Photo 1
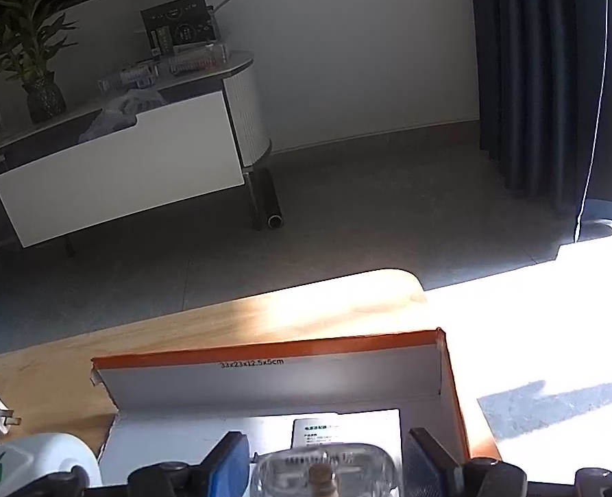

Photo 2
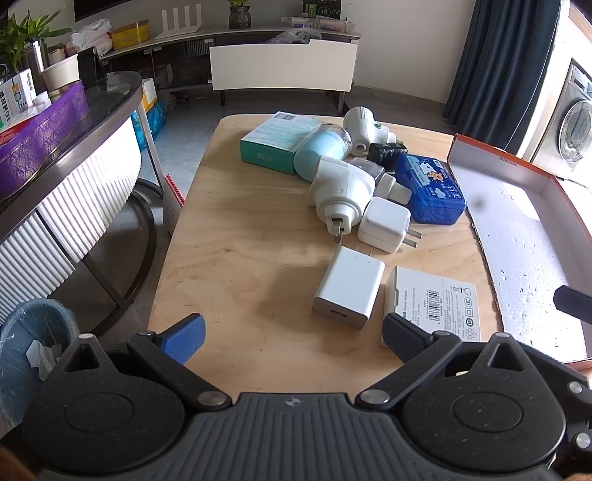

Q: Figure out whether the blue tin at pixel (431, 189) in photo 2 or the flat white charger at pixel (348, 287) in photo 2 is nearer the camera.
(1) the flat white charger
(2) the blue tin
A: (1) the flat white charger
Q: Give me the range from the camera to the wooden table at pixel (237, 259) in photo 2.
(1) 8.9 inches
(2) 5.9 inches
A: (1) 8.9 inches
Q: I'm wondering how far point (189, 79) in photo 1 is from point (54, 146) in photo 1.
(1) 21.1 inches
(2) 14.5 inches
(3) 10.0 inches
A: (2) 14.5 inches
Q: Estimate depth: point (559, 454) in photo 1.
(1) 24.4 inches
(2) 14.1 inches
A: (1) 24.4 inches
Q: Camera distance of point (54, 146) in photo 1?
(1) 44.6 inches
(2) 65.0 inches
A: (1) 44.6 inches
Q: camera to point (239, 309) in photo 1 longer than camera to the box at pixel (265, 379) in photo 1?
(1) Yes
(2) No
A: (1) Yes
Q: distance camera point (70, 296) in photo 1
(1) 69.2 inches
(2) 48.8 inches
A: (2) 48.8 inches
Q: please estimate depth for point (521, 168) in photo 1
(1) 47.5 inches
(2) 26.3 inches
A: (1) 47.5 inches
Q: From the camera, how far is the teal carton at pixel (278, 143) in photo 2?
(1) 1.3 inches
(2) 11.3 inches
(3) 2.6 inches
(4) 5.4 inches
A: (2) 11.3 inches
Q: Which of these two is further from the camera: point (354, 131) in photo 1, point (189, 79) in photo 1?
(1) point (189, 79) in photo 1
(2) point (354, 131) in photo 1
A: (2) point (354, 131) in photo 1
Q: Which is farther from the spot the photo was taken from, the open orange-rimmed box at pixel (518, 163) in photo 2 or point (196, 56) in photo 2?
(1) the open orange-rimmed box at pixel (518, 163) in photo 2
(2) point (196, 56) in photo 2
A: (2) point (196, 56) in photo 2
